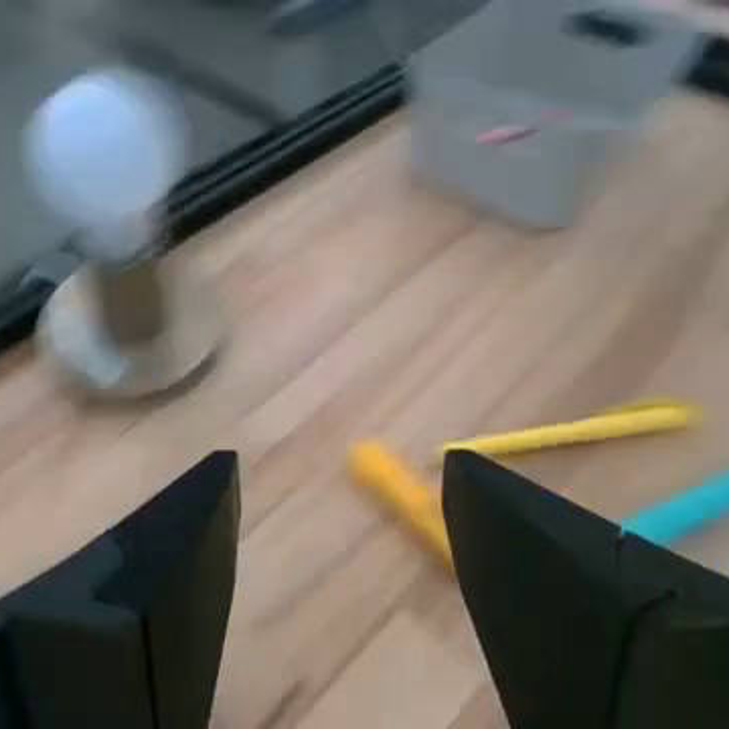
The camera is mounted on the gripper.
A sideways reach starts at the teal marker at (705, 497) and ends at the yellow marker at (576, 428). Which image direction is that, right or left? left
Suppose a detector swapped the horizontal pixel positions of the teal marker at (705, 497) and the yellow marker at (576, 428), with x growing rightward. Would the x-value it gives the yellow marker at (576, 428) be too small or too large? too large
